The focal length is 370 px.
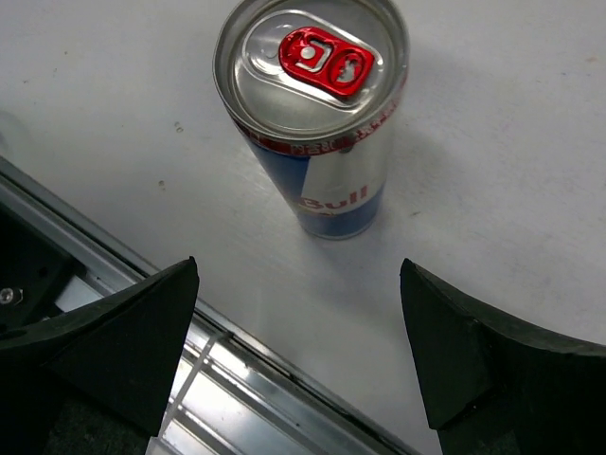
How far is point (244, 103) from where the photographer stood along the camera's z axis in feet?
0.33

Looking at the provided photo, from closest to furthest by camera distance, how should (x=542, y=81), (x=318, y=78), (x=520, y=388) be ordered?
1. (x=520, y=388)
2. (x=318, y=78)
3. (x=542, y=81)

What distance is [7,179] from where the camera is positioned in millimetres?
263

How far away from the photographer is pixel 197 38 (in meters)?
0.27

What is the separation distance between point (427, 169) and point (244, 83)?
5.94 inches

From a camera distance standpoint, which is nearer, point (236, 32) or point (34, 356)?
point (34, 356)

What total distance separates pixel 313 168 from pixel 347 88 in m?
0.03

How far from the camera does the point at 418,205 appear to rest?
21.9 centimetres

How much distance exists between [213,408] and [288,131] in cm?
17.5

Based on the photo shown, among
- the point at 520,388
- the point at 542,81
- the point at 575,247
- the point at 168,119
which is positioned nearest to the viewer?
the point at 520,388

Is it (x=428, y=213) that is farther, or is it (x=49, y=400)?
(x=428, y=213)

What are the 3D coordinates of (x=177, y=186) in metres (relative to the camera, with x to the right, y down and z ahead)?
(-0.087, -0.026, 0.243)

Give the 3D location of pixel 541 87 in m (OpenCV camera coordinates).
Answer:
(0.141, -0.084, 0.225)

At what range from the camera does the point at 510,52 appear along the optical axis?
0.23m

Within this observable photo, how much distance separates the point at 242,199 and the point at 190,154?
0.162 feet

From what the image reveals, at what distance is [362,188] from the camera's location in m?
0.13

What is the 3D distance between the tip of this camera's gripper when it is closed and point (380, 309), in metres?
0.08

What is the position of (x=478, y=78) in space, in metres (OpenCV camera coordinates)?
(0.106, -0.093, 0.232)

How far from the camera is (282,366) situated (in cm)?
21.0

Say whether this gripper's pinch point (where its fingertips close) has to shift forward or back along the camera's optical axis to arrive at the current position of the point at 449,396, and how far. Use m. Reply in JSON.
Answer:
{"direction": "back", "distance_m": 0.054}

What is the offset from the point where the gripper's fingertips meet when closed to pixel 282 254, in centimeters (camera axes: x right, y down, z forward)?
(-1.2, -0.1, 7.4)

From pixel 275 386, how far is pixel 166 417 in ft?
0.22

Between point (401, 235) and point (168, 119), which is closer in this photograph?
point (401, 235)

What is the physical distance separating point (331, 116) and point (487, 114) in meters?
0.17

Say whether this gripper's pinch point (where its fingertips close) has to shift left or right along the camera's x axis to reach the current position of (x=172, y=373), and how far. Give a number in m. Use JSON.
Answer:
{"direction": "left", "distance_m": 0.041}

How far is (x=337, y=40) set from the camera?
0.10 meters

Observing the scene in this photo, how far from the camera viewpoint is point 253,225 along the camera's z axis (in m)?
0.23
